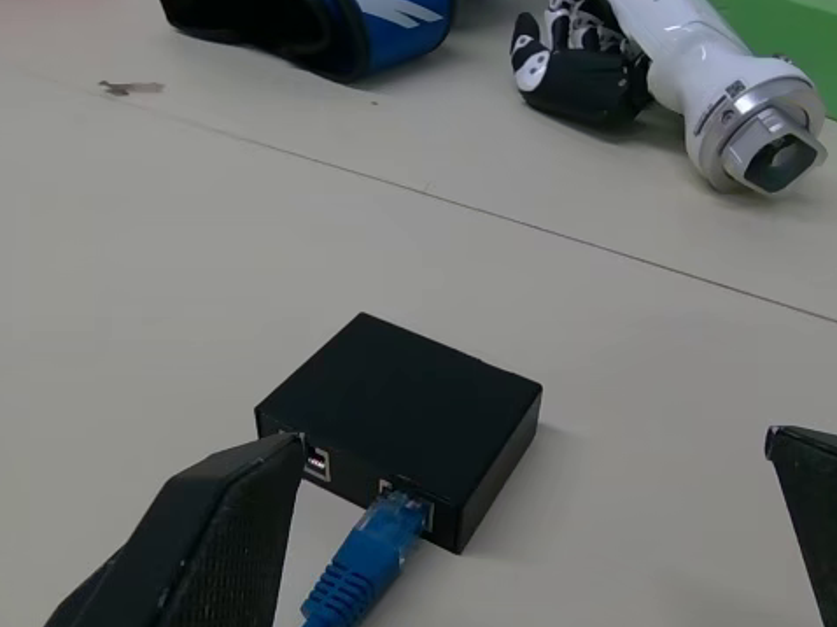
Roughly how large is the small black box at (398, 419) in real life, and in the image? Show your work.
Physical span ≈ 5.9 cm
Opposite edges: (296, 370), (509, 474)
Apparent span = √((509 − 296)² + (474 − 370)²) = 237 px
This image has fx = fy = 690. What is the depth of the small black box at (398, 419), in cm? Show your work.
Depth = focal length × physical span ÷ apparent span = 690 × 5.9 ÷ 237 = 17.2 cm
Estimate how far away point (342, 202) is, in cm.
27.6
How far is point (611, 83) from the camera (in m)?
0.332
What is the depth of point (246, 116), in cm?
32.4
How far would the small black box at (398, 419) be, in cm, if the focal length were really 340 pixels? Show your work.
Depth = focal length × physical span ÷ apparent span = 340 × 5.9 ÷ 237 = 8.5 cm
